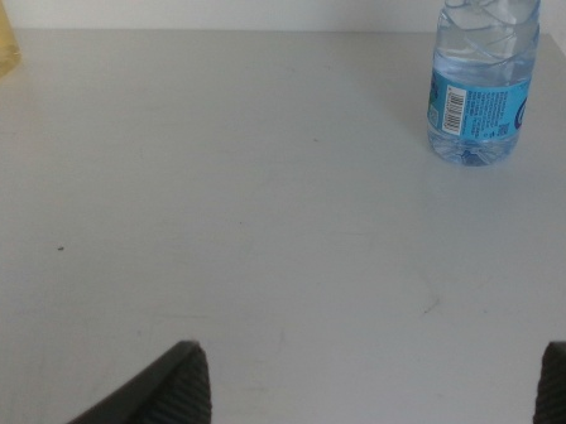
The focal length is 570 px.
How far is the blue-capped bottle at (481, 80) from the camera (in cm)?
35.3
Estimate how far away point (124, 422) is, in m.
0.083
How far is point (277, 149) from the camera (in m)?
0.416
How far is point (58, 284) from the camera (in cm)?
30.8
